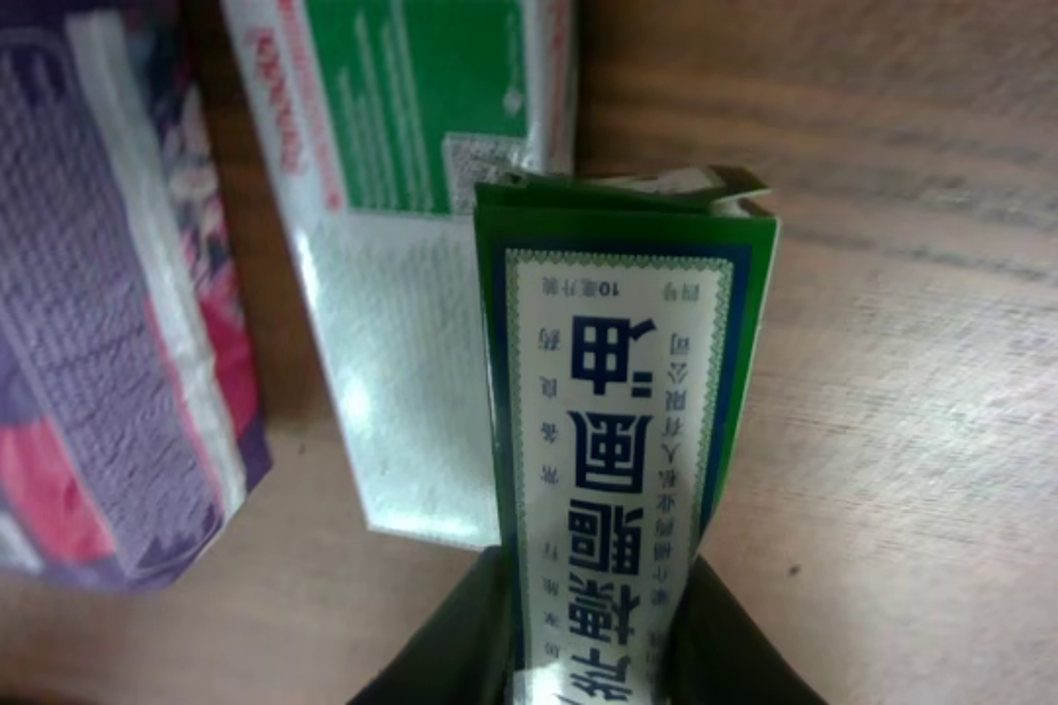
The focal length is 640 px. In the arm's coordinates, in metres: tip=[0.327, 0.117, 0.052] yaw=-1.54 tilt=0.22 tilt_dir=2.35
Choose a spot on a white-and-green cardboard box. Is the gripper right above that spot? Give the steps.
White-and-green cardboard box: at (410, 91)
Spot straight below the gripper: (588, 583)
Gap right in the picture ≈ -0.034 m
Gap up in the picture ≈ 0.061 m
Picture right, in the arm's axes = (cos(yaw), sin(yaw)) = (cos(-1.54), sin(-1.54)) = (0.031, -1.000)
Picture up, in the arm's axes = (-sin(yaw), cos(yaw)) = (1.000, 0.031)
Move = gap right * picture right + gap up * picture up = -0.034 * (0.031, -1.000) + 0.061 * (1.000, 0.031) = (0.060, 0.036) m
New position = tip + move = (0.327, 0.117) + (0.060, 0.036) = (0.387, 0.153) m
Distance to move = sqrt(0.060^2 + 0.036^2) = 0.070 m
Lined up (within 0.02 m)? 0.070 >= 0.02, so no
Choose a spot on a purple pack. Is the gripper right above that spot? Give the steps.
Purple pack: at (118, 457)
Spot straight below the gripper: (588, 583)
Gap right in the picture ≈ -0.096 m
Gap up in the picture ≈ -0.004 m
Picture right, in the arm's axes = (cos(yaw), sin(yaw)) = (cos(-1.54), sin(-1.54)) = (0.031, -1.000)
Picture up, in the arm's axes = (-sin(yaw), cos(yaw)) = (1.000, 0.031)
Move = gap right * picture right + gap up * picture up = -0.096 * (0.031, -1.000) + (-0.004) * (1.000, 0.031) = (-0.007, 0.096) m
New position = tip + move = (0.327, 0.117) + (-0.007, 0.096) = (0.320, 0.213) m
Distance to move = sqrt((-0.007)^2 + 0.096^2) = 0.096 m
Lined up (within 0.02 m)? 0.096 >= 0.02, so no
